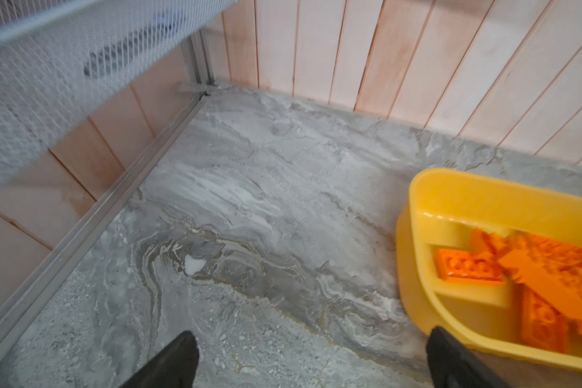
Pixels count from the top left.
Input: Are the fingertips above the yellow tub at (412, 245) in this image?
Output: no
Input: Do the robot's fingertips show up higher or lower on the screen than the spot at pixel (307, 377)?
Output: higher
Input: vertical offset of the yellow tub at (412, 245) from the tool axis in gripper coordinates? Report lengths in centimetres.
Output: down: 3.1 cm
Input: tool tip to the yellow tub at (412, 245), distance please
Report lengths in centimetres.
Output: approx. 13.9 cm
